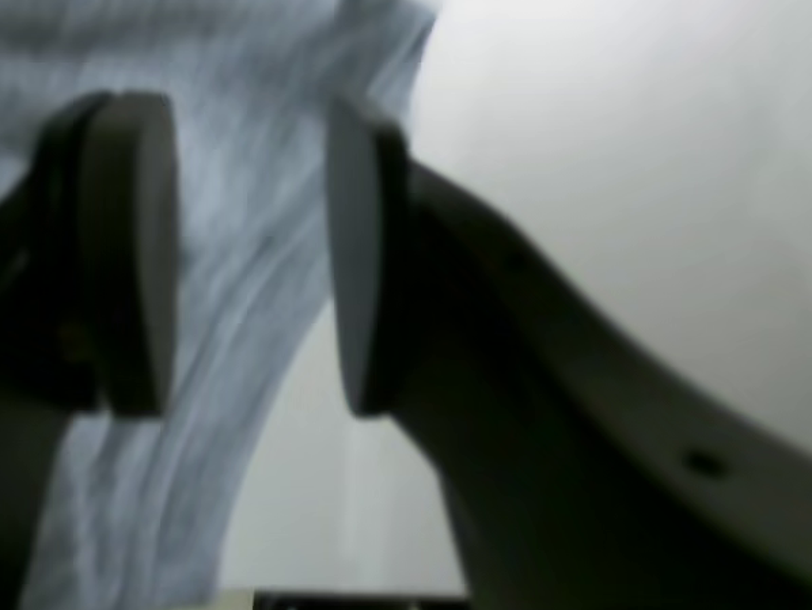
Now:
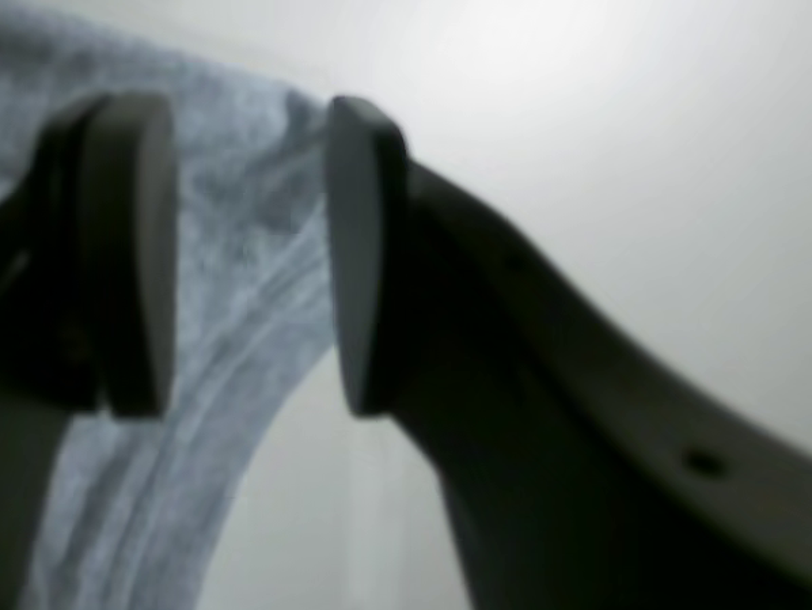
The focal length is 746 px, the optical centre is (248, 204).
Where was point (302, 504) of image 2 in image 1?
[344, 410]
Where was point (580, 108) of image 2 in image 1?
[650, 9]
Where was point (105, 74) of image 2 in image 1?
out of view
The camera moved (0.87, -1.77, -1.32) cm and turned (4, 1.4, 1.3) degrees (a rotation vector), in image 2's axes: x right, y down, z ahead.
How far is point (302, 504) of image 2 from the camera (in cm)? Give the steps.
Same point in image 1: (344, 410)
Lens distortion: small
Without the rotation = (344, 410) rotated by (-4, -1.4, -1.3) degrees = (333, 464)
Disparity in y = 464 - 504 = -40 px
Pixels from centre = 464 - 204 = 260 px
Depth = (focal length * move down - pixels from centre * move ahead) / disparity = (746 * (-1.77) - 260 * (-1.32)) / (-40) = (-1320.42 - (-343.2)) / (-40) = -977.22 / (-40) = 24.4 cm
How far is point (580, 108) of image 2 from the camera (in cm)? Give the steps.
Same point in image 1: (650, 9)
Lens distortion: small
Without the rotation = (650, 9) rotated by (-4, -1.4, -1.3) degrees = (617, 57)
Disparity in y = 57 - 108 = -51 px
Pixels from centre = 57 - 204 = -147 px
Depth = (focal length * move down - pixels from centre * move ahead) / disparity = (746 * (-1.77) - (-147) * (-1.32)) / (-51) = (-1320.42 - 194.04) / (-51) = -1514.46 / (-51) = 29.7 cm
